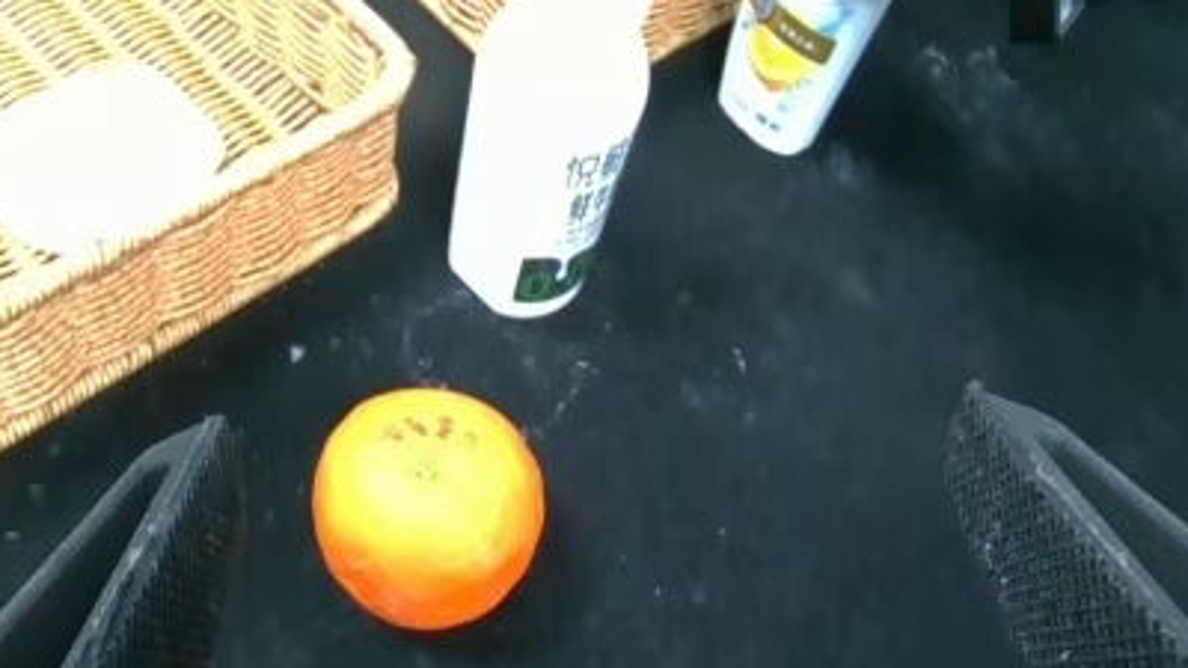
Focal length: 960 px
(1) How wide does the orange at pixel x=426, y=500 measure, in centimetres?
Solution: 6.8
